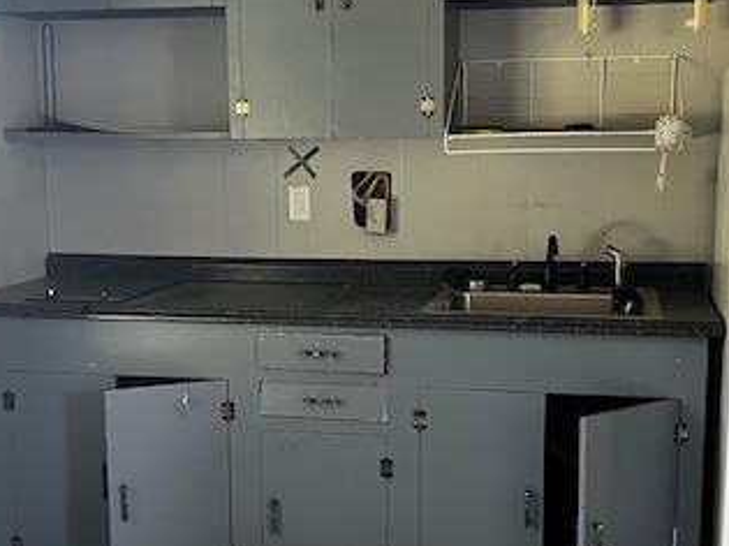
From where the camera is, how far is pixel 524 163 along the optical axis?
3452 millimetres

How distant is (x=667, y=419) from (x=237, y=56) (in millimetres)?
1609

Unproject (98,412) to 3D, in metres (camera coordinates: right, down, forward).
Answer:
(-0.78, 0.41, 3.21)

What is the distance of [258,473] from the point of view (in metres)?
3.11

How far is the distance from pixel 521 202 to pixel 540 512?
3.31 feet

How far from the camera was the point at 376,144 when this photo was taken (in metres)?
3.53

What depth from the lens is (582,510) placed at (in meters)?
2.70

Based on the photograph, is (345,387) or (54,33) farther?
(54,33)

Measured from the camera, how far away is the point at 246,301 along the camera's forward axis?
3.23 m

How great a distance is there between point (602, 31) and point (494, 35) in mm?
327

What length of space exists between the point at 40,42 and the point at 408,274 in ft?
4.76

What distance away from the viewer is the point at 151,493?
306cm

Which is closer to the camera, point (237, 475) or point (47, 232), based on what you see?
point (237, 475)

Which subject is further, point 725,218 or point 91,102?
point 91,102

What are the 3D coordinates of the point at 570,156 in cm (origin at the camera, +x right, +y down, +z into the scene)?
(64, -36, 342)

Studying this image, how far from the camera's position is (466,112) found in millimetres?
3458

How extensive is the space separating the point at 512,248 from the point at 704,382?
0.86 m

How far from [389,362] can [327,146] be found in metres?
0.88

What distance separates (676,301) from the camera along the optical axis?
3.16 m

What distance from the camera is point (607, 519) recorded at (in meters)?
2.74

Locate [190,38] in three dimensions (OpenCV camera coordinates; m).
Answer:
(-0.56, -0.76, 3.61)
